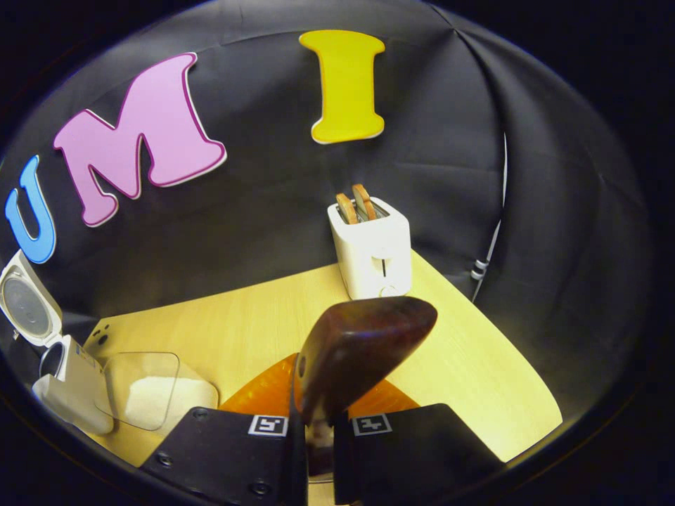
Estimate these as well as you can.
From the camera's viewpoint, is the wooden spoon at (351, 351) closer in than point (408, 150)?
Yes
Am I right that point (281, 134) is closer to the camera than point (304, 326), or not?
Yes
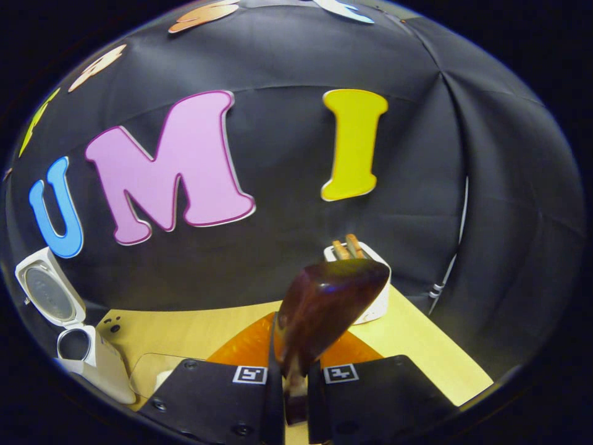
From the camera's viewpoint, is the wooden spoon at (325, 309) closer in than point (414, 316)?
Yes
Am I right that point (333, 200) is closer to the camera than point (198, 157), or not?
No
